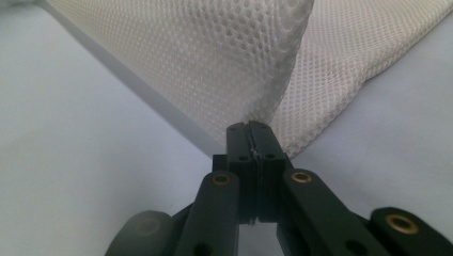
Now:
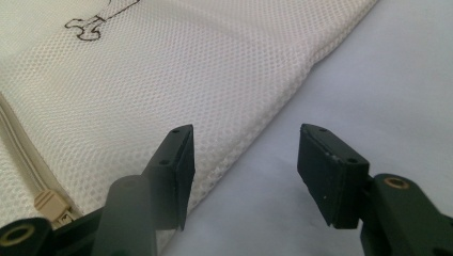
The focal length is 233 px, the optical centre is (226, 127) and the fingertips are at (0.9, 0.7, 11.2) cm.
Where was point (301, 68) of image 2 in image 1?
[354, 84]
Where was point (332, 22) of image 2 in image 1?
[388, 42]
